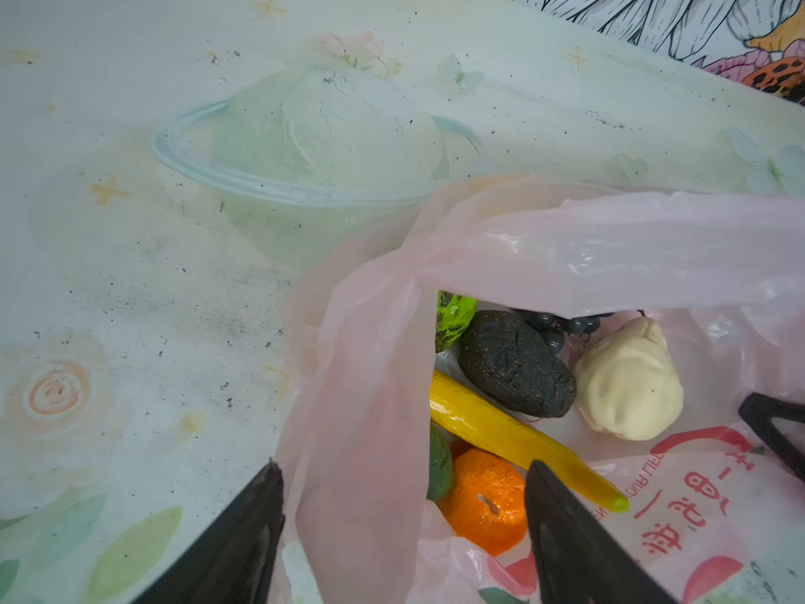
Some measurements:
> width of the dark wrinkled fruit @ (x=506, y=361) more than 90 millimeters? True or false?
false
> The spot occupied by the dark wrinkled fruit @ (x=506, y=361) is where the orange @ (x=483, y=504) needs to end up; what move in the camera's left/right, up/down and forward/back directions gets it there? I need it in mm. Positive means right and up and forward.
19, 71, 21
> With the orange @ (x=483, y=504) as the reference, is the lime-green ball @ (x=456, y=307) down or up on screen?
up
